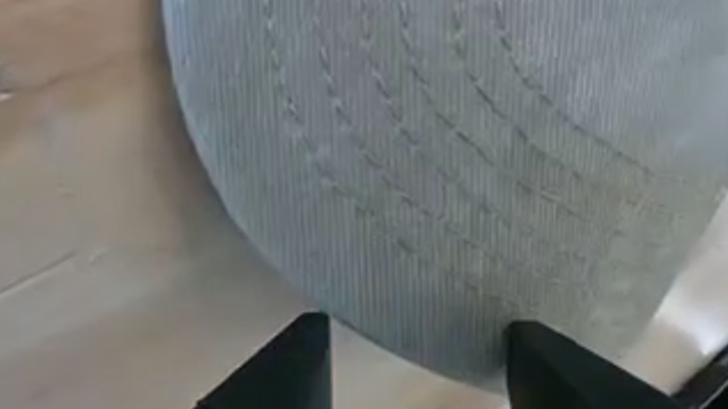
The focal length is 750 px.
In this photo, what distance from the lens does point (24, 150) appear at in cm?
10.6

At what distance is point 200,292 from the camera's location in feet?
0.463

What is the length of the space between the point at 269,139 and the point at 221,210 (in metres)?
0.026

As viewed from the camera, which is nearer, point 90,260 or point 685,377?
point 90,260

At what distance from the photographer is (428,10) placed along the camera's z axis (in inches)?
4.58

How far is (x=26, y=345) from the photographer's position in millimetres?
120

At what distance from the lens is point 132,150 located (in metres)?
0.118

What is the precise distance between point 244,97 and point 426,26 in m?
0.031

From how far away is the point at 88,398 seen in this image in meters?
0.134

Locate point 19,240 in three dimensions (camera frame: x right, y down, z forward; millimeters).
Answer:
(-52, 5, 111)

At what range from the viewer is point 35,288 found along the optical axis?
0.116 m

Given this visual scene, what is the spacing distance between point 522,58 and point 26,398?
102 millimetres

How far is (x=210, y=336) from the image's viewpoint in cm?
14.8

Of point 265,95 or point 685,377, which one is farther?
point 685,377

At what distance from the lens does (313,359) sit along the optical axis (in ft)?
0.290

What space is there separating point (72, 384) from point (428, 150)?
74 millimetres

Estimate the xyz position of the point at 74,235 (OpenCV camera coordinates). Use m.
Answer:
(-0.046, 0.005, 0.117)

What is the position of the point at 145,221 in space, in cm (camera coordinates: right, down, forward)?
(-3.7, 0.3, 12.5)

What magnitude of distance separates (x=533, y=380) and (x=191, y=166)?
6.7 centimetres
